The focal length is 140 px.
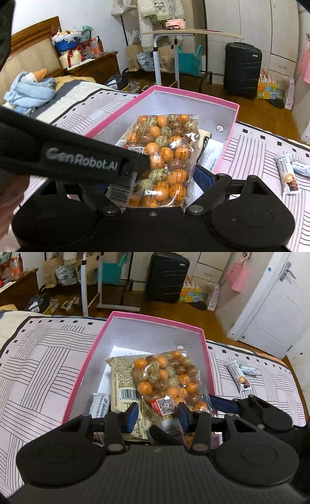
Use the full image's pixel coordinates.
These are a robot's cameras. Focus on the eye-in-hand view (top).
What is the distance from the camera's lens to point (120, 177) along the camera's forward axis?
80 mm

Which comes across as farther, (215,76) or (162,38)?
(215,76)

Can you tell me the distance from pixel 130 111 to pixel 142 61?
137.7cm

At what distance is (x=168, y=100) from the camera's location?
33.9 centimetres

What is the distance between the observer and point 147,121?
17.7 centimetres

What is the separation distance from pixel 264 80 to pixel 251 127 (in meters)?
1.243

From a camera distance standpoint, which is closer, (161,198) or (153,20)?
(161,198)

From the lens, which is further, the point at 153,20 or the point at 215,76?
the point at 215,76

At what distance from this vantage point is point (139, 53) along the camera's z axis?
1.414 metres

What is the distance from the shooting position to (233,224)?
0.142 feet

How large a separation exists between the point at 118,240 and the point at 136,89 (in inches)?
61.05

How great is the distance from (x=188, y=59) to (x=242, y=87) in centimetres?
60.4

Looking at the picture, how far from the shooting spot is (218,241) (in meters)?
0.038

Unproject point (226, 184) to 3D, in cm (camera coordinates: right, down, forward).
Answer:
(4.5, 3.1, 7.8)

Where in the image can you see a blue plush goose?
(28, 89)

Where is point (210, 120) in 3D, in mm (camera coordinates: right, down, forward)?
(127, -31, 303)

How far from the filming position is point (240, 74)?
1094 millimetres

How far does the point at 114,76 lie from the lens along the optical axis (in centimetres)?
111.0

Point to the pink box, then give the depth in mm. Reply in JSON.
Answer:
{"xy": [193, 94], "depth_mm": 289}
